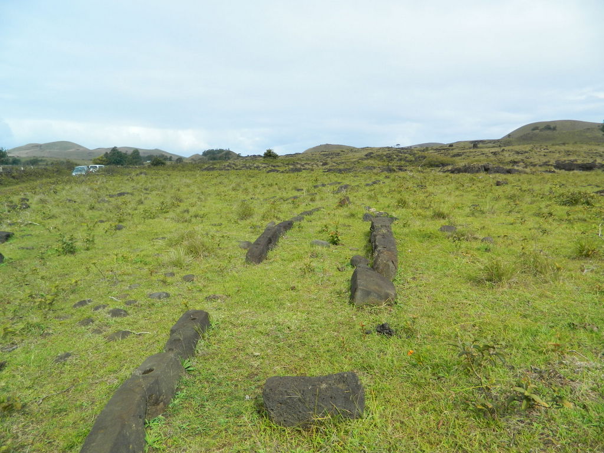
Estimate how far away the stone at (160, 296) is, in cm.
480.0
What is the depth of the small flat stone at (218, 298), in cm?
484.4
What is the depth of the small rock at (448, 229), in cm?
885.7
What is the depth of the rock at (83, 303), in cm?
450.0
